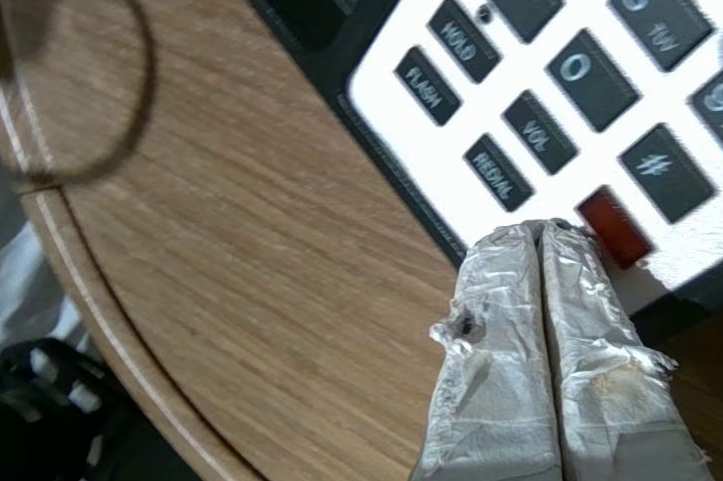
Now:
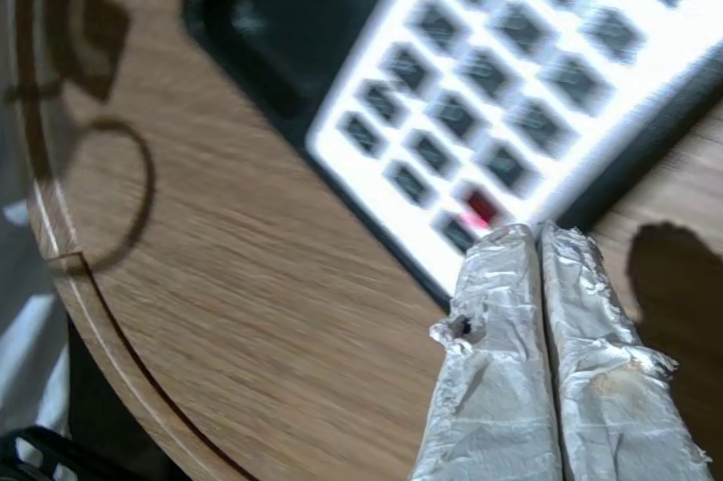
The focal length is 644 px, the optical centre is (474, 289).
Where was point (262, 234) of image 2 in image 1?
[283, 192]
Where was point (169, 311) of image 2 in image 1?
[167, 273]
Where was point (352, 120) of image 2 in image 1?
[411, 60]
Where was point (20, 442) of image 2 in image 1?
[35, 354]
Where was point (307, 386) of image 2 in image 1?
[336, 391]
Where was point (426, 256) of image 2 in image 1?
hidden
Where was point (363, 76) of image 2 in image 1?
out of view
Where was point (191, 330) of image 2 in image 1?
[194, 300]
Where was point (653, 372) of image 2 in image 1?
on the gripper
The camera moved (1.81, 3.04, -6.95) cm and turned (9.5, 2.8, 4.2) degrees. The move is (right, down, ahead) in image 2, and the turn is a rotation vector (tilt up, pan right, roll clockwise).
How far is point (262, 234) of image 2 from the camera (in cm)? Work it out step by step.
Match in image 1: (283, 192)
Lens distortion: small
Without the rotation = (283, 192) rotated by (-9.5, -2.8, -4.2) degrees = (247, 314)
Disparity in y = 314 - 234 = 80 px
Pixels from centre = 314 - 289 = 25 px
Depth = (focal length * move down - pixels from centre * move ahead) / disparity = (644 * 3.04 - 25 * (-6.95)) / 80 = (1957.76 - (-173.75)) / 80 = 2131.51 / 80 = 26.6 cm
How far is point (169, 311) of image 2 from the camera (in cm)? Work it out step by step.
Match in image 1: (167, 273)
Lens distortion: small
Without the rotation = (167, 273) rotated by (-9.5, -2.8, -4.2) degrees = (127, 406)
Disparity in y = 406 - 311 = 95 px
Pixels from centre = 406 - 289 = 117 px
Depth = (focal length * move down - pixels from centre * move ahead) / disparity = (644 * 3.04 - 117 * (-6.95)) / 95 = (1957.76 - (-813.15)) / 95 = 2770.91 / 95 = 29.2 cm
